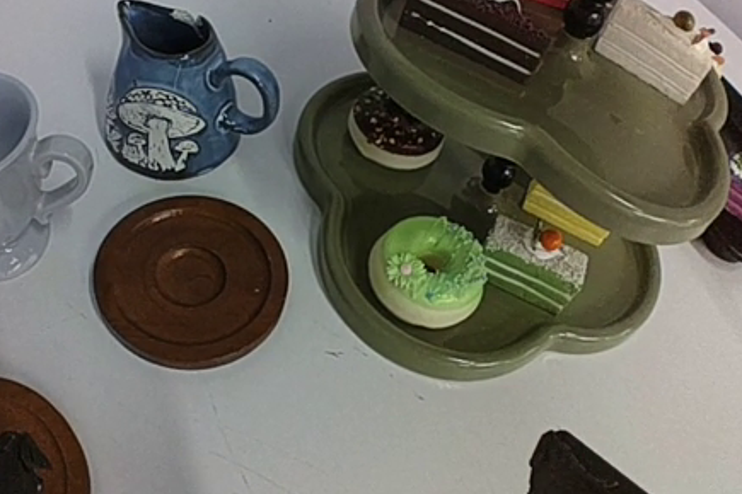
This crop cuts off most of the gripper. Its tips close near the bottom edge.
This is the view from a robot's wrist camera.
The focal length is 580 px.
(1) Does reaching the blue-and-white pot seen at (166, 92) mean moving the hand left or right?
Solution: The lateral correction needed for the blue-and-white pot seen at (166, 92) is to the left.
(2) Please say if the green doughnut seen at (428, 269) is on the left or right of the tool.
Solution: To bring the tool in line with the green doughnut seen at (428, 269), nudge it right.
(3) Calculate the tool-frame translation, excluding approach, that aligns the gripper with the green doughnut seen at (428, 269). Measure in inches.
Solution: Aligning the claw with the green doughnut seen at (428, 269) in the gripper's frame takes 3.2 in to the right and 3.9 in down.
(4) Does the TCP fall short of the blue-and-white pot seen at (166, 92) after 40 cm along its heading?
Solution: no
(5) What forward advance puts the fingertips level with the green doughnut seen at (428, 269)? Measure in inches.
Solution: The forward distance from the fingertips along the gripper's pointing direction to the green doughnut seen at (428, 269) is 8.1 in.
